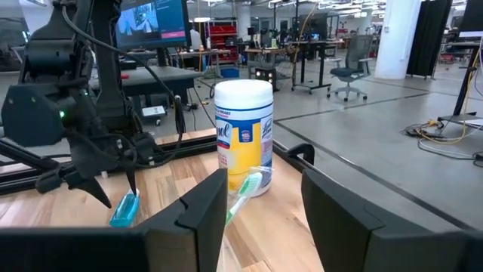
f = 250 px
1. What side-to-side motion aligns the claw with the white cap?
Something like 13 mm to the left.
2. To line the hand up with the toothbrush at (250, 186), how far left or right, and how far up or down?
Jog 1 mm to the left and 76 mm down.
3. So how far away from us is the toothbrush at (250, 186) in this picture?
Close to 243 mm.
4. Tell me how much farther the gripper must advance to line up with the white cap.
Around 311 mm to go.
